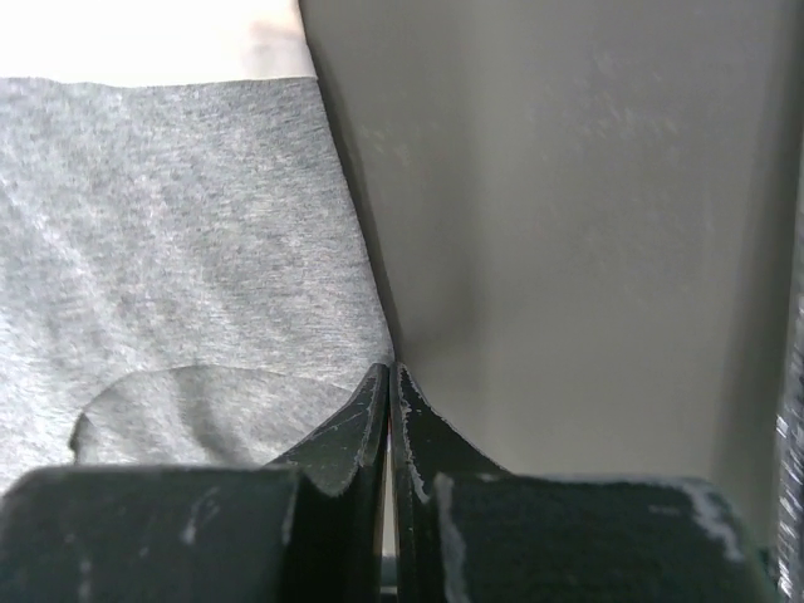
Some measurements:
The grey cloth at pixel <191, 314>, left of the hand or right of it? Left.
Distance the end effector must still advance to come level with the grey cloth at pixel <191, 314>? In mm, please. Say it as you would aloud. Thirteen millimetres.
